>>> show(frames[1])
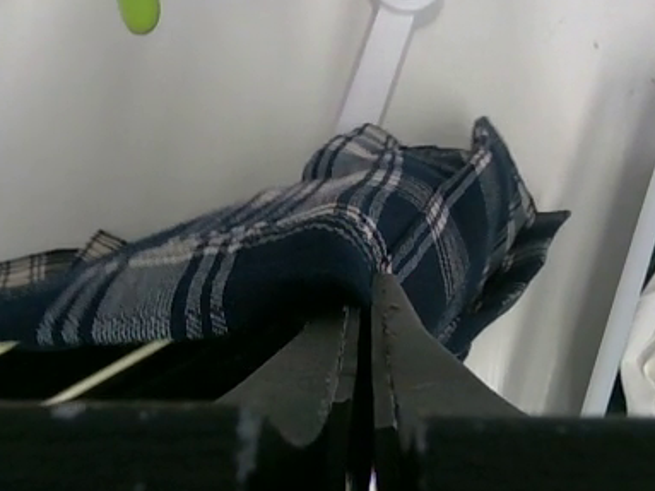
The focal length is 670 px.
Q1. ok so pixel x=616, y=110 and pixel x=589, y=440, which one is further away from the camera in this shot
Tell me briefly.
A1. Pixel x=616, y=110, by depth.

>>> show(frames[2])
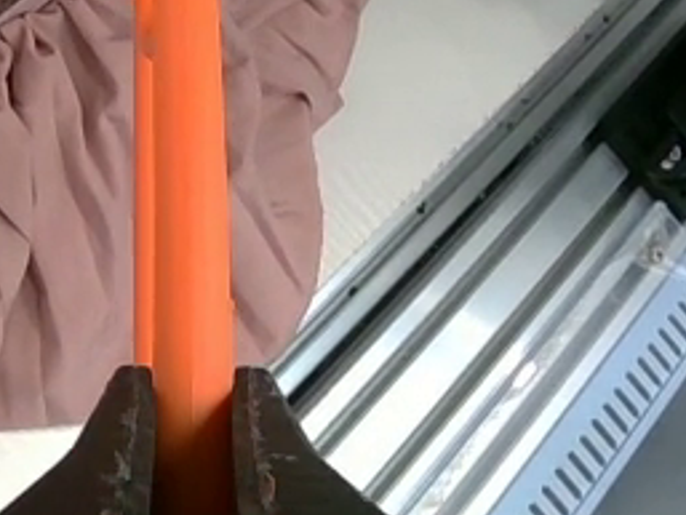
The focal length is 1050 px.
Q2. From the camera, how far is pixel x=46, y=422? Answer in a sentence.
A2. It's 36.8 cm away.

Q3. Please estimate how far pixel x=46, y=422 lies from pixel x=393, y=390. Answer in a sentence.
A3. It comes to 15.5 cm.

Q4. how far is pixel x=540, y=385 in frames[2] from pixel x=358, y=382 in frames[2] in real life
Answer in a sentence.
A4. I'd say 9.6 cm.

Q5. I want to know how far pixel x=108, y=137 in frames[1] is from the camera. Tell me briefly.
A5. 45.8 cm from the camera.

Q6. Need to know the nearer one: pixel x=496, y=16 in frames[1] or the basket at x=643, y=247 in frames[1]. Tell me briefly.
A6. Going with the basket at x=643, y=247 in frames[1].

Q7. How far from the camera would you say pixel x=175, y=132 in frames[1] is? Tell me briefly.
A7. About 45.6 cm from the camera.

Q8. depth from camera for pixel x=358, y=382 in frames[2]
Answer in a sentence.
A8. The camera is 44.8 cm from pixel x=358, y=382 in frames[2].

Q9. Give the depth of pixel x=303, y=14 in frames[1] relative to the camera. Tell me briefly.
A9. About 45.6 cm from the camera.

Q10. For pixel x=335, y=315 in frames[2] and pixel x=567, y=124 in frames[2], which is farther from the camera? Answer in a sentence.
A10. Pixel x=567, y=124 in frames[2] is farther.

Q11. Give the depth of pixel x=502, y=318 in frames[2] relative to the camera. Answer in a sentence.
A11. The camera is 49.5 cm from pixel x=502, y=318 in frames[2].

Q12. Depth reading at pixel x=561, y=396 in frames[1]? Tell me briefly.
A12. About 43.3 cm from the camera.

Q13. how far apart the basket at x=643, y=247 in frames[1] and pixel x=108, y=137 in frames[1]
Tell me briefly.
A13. About 33.5 cm, straight-line.

